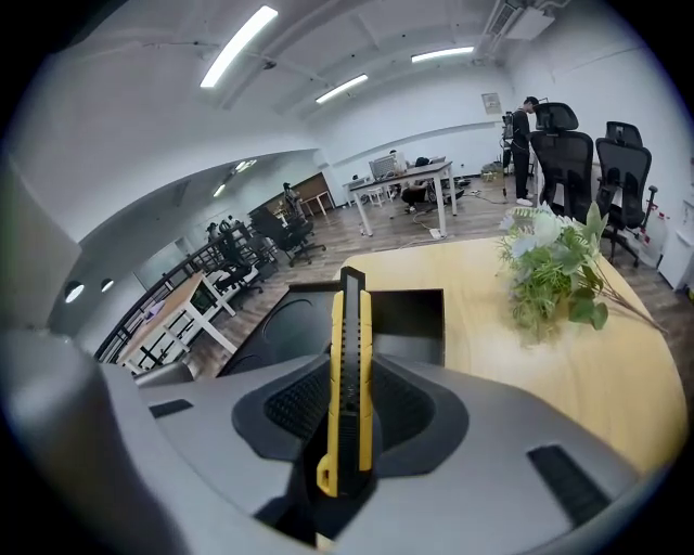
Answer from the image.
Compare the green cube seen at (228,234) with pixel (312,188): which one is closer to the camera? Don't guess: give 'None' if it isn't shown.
None
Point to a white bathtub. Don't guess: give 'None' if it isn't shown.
None
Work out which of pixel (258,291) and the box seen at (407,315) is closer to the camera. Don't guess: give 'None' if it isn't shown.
The box seen at (407,315).
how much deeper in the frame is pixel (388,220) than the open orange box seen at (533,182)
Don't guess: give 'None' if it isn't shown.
None
